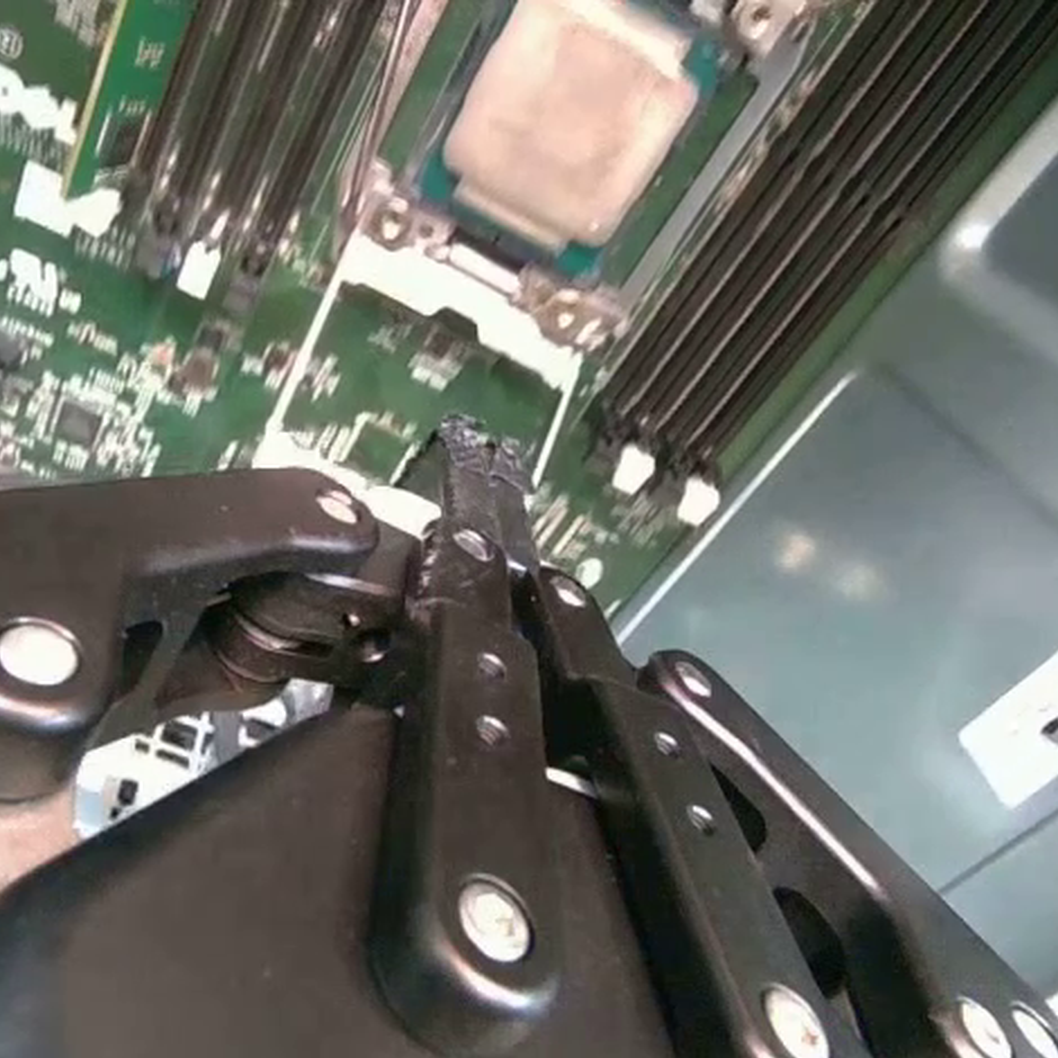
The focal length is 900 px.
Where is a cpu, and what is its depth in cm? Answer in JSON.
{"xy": [568, 115], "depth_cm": 18.4}
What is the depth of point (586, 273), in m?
0.207
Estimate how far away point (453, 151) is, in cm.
18.8
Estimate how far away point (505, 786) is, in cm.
7.6
